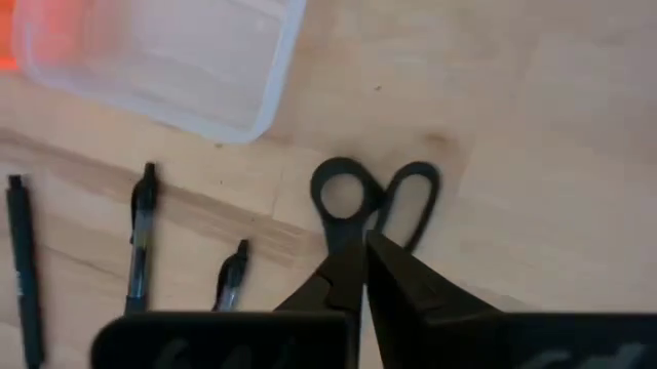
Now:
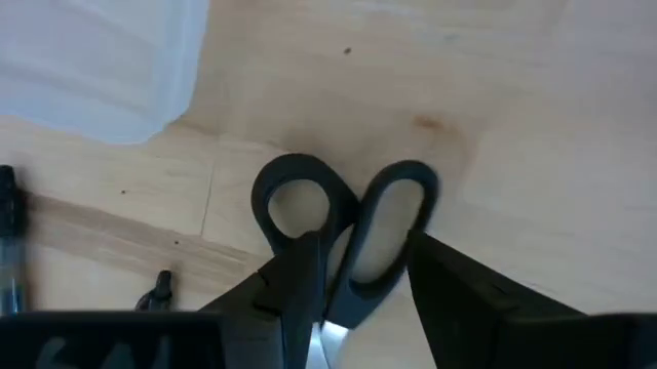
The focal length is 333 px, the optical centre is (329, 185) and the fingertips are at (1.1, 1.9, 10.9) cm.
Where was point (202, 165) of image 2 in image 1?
[275, 165]
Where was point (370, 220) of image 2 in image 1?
[390, 206]
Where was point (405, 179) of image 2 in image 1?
[417, 175]
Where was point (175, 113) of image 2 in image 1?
[263, 127]
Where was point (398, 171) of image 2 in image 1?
[412, 170]
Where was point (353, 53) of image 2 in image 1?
[383, 89]
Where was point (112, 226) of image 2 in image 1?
[210, 206]
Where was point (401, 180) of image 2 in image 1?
[414, 176]
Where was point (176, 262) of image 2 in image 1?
[251, 234]
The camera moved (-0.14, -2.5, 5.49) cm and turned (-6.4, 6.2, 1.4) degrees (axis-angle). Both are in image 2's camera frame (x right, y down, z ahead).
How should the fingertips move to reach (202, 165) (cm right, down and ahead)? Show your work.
Match in image 1: (275, 165)
Lens distortion: small
Corrected for the turn = (275, 165) rotated by (6.4, -6.2, -1.4) degrees = (235, 128)
Parallax in y = 128 - 165 = -37 px
Pixels from centre = 128 - 185 = -57 px
Depth = (focal length · move down - pixels from centre · move ahead) / parallax = (333 · (-2.5) - (-57) · 5.49) / (-37) = (-832.5 - (-312.93)) / (-37) = -519.57 / (-37) = 14.0 cm
Right of the camera = (x - centre x) · depth / focal length = (202 - 329) · 14.0 / 333 = -5.3 cm
Down from the camera = (y - centre y) · depth / focal length = (165 - 185) · 14.0 / 333 = -0.8 cm
From the fingertips = (right, down, depth) - fingertips = (-5.3, -0.8, 14.0) - (1.1, 1.9, 10.9) = (-6.4, -2.7, 3.1) cm
Between the fingers? no
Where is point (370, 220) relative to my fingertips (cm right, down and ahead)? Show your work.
Match in image 1: (390, 206)
Lens distortion: small
Corrected for the turn = (390, 206) rotated by (6.4, -6.2, -1.4) degrees = (353, 168)
Parallax in y = 168 - 220 = -52 px
Pixels from centre = 168 - 185 = -17 px
Depth = (focal length · move down - pixels from centre · move ahead) / parallax = (333 · (-2.5) - (-17) · 5.49) / (-52) = (-832.5 - (-93.33)) / (-52) = -739.17 / (-52) = 14.2 cm
Right of the camera = (x - centre x) · depth / focal length = (370 - 329) · 14.2 / 333 = 1.7 cm
Down from the camera = (y - centre y) · depth / focal length = (220 - 185) · 14.2 / 333 = 1.5 cm
From the fingertips = (right, down, depth) - fingertips = (1.7, 1.5, 14.2) - (1.1, 1.9, 10.9) = (0.6, -0.4, 3.3) cm
Between the fingers? no
